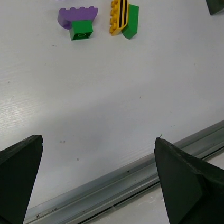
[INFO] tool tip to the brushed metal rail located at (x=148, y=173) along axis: 0.092 m
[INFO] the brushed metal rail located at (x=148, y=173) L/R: right
